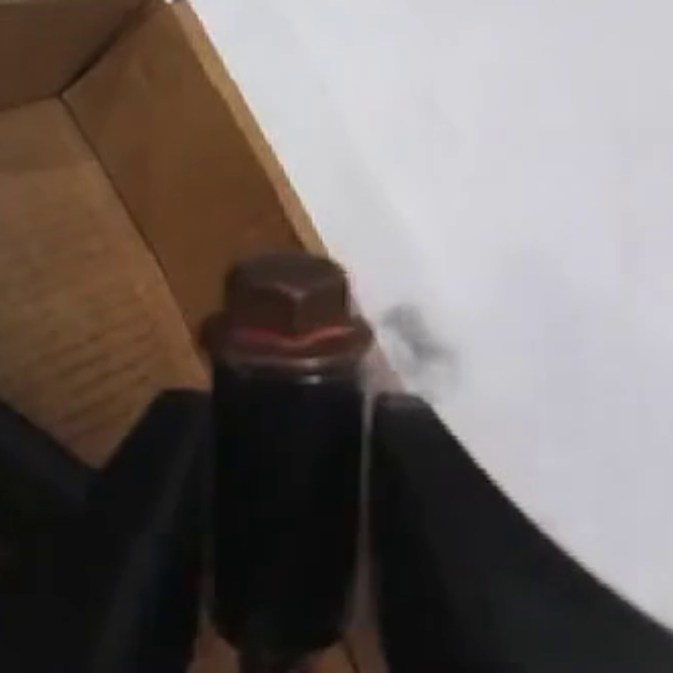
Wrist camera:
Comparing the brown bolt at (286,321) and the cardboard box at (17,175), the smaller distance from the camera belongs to the brown bolt.
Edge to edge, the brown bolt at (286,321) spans 1.5 cm.
